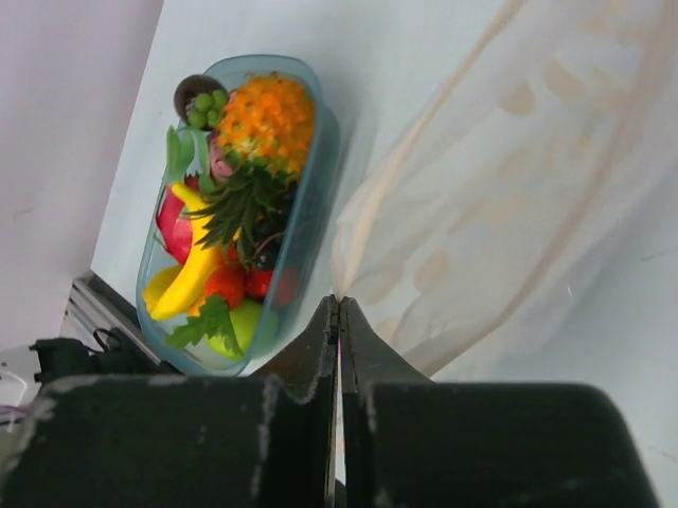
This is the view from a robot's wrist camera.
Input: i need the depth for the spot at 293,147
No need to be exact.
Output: 0.41 m
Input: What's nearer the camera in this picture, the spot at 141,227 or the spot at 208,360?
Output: the spot at 208,360
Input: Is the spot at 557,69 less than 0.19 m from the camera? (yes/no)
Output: no
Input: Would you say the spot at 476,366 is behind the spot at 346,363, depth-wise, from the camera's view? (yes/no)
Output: yes
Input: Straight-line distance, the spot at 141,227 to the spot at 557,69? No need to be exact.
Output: 0.66 m
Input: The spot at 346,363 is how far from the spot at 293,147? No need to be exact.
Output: 0.35 m
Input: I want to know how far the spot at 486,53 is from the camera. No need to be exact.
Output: 0.39 m
